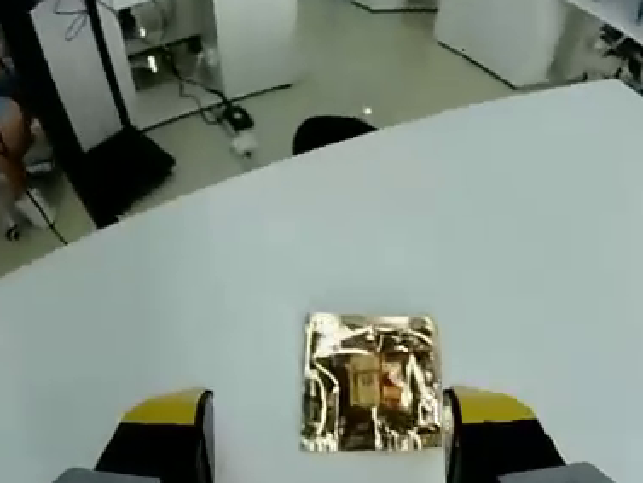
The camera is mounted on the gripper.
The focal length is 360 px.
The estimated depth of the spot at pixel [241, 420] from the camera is 5.4 in.
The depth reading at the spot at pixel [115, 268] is 7.2 in.
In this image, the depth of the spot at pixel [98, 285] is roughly 6.9 in.
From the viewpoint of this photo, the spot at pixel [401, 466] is 4.9 in away.
